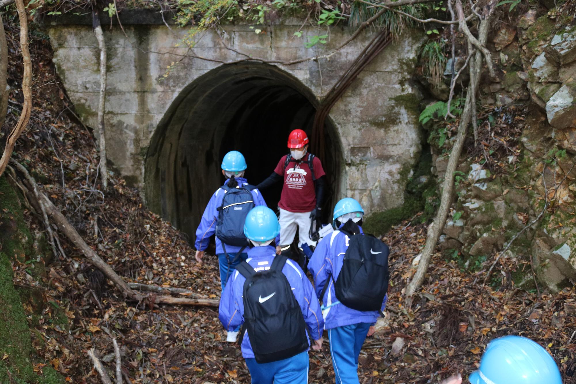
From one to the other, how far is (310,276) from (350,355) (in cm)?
358

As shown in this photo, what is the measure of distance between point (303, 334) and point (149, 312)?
8.78ft

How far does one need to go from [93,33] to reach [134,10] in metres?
0.67

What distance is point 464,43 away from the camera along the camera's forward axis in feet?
20.5

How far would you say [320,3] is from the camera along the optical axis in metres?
6.41

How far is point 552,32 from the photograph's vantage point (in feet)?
16.5

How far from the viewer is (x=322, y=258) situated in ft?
12.0

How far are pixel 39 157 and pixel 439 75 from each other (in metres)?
5.18

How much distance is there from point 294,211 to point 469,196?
2.14 meters

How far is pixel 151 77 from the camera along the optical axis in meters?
6.74

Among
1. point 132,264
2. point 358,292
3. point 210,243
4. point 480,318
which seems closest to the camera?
point 358,292

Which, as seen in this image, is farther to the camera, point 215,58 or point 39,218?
point 215,58

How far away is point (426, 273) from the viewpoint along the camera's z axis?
541 cm

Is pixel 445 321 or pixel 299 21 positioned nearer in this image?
pixel 445 321

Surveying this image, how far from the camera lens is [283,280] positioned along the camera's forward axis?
3002 mm

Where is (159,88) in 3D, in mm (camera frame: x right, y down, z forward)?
(-1831, -1474, 6762)

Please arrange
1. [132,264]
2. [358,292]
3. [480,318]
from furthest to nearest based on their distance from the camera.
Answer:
[132,264] → [480,318] → [358,292]

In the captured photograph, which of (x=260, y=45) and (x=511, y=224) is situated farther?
(x=260, y=45)

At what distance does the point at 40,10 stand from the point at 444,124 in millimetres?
5718

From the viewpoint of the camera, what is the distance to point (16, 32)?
6.46 meters

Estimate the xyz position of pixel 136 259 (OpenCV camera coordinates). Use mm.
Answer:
(-1878, 834, 5879)

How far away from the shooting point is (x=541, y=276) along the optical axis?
449cm

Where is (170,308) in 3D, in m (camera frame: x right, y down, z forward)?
(-1.32, 1.31, 5.29)
